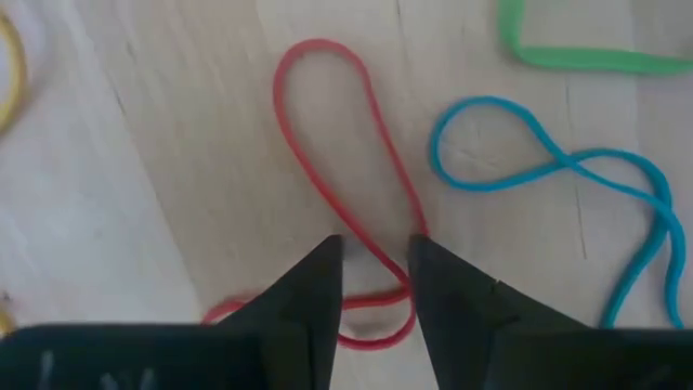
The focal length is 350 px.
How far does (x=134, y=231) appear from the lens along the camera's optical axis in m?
0.104

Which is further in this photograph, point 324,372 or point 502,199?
point 502,199

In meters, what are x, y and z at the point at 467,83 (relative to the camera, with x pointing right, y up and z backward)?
(0.031, 0.027, -0.089)

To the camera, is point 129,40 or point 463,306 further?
point 129,40

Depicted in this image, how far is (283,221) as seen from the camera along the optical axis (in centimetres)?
10.2

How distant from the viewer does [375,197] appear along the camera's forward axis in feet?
0.323

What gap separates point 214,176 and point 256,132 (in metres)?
0.017

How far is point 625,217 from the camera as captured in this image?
97mm

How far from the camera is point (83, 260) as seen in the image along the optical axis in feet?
0.354

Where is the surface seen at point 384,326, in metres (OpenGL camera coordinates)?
(0.013, -0.042, -0.110)

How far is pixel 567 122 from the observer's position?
0.298 feet

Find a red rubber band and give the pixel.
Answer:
(345, 163)

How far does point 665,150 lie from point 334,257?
91 mm

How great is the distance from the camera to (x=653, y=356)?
0.114 feet

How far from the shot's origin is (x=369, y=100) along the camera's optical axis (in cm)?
9.1

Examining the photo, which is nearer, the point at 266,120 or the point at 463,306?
the point at 463,306

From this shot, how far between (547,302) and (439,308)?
1.88 inches

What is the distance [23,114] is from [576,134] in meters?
0.149
